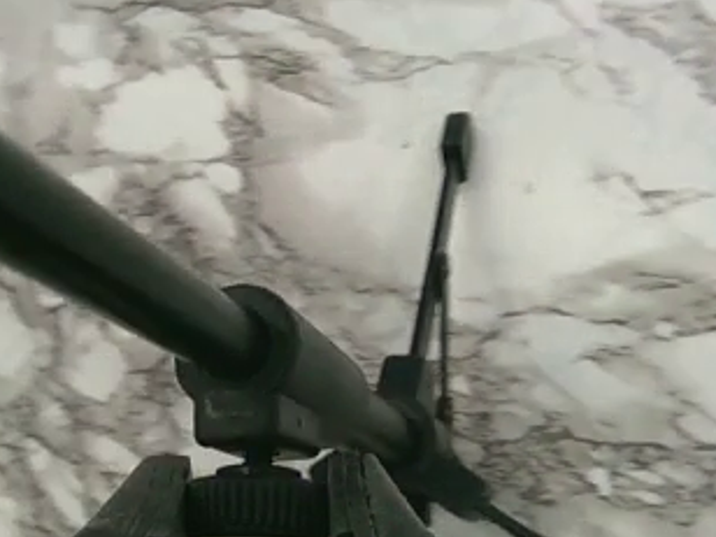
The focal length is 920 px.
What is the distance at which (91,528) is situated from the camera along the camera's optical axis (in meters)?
0.104

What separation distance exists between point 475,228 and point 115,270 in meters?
0.211

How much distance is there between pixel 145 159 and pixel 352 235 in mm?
90

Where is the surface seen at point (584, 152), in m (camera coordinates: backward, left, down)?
(-0.294, -0.070, -0.036)

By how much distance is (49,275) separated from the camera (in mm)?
87

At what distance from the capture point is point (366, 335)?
11.56 inches

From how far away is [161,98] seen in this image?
1.142 ft

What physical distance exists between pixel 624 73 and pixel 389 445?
17.1cm

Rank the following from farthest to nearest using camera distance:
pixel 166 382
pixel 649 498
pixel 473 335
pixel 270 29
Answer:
pixel 270 29 > pixel 166 382 > pixel 473 335 > pixel 649 498

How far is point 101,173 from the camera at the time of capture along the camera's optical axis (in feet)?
1.131

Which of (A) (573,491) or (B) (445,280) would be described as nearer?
(A) (573,491)

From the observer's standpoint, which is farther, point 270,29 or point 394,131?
point 270,29

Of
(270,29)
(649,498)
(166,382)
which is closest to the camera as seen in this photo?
(649,498)

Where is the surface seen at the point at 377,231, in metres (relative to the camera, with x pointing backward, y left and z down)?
(-0.304, -0.006, -0.012)

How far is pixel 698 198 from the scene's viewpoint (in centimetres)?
27.9

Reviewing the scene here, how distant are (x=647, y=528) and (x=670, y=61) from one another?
14.4cm

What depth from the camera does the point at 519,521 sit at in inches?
10.02

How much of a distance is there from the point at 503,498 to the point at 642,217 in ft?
0.309

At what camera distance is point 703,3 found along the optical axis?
30.0 cm

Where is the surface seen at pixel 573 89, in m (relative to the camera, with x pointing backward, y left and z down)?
(-0.303, -0.068, -0.056)

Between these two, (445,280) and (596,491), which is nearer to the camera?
(596,491)

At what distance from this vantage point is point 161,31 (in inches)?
14.14

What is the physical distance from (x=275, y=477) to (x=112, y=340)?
0.662 ft
